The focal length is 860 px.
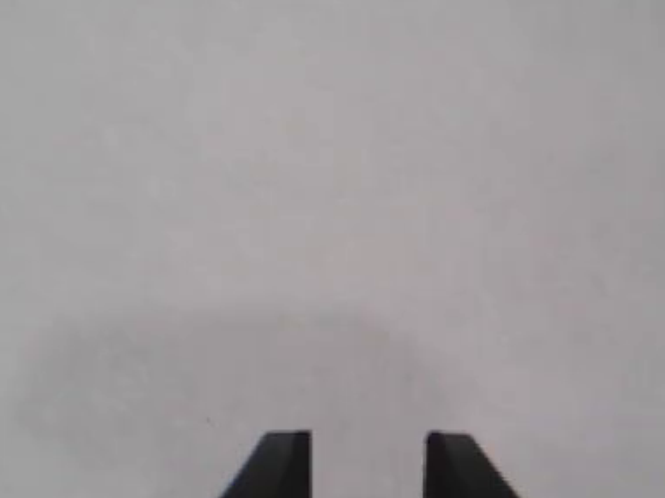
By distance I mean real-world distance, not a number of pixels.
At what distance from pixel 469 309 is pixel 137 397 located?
0.283 ft

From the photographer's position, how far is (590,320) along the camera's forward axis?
0.230m

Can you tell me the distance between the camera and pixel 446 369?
21.4 cm

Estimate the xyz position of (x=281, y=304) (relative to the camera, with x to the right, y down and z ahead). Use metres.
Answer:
(-0.013, 0.014, 0.216)

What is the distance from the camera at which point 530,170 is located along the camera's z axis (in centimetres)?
25.6

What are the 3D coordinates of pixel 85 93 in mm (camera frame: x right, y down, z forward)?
(-67, -42, 241)

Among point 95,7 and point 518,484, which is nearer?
point 518,484

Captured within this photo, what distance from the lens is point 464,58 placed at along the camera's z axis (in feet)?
0.908

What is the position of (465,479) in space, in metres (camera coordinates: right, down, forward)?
(0.015, 0.026, 0.099)

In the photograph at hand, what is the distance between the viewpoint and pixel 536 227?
0.801ft

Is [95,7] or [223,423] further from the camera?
[95,7]

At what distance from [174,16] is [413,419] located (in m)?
0.141

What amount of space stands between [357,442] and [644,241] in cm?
10.9

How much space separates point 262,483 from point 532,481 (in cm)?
12.0

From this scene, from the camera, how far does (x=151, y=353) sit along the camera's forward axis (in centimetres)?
20.2

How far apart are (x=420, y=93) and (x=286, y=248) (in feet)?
0.238

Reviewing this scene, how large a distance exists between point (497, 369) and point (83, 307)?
10.2 cm

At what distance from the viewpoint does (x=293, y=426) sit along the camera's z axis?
0.199 m

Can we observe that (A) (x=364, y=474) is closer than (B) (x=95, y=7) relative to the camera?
Yes

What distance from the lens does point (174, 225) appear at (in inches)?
8.78

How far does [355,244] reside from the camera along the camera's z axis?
23.0cm
